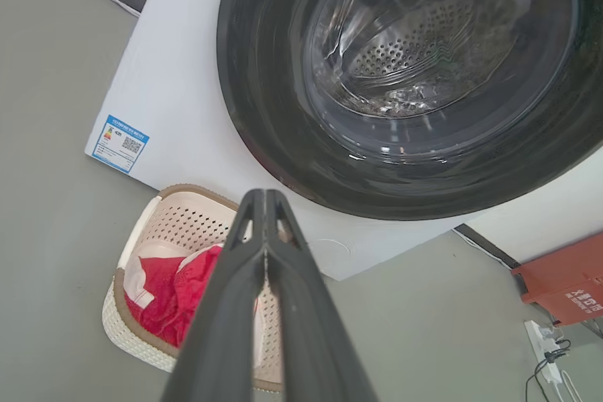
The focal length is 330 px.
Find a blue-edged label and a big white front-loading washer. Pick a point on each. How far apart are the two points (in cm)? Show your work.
Blue-edged label: pixel (119, 145), depth ~ 53.3 cm
Big white front-loading washer: pixel (432, 54), depth ~ 41.8 cm
Offset in the image plane ~ 46.9 cm
Depth offset = 53.3 - 41.8 = 11.5 cm
Straight-line distance = sqrt(offset in the image plane**2 + depth offset**2) = sqrt(46.9**2 + 11.5**2) = 48.3 cm
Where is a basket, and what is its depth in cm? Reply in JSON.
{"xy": [188, 216], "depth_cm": 51.9}
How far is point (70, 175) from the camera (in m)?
0.543
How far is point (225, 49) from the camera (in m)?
0.376
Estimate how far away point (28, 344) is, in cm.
39.0
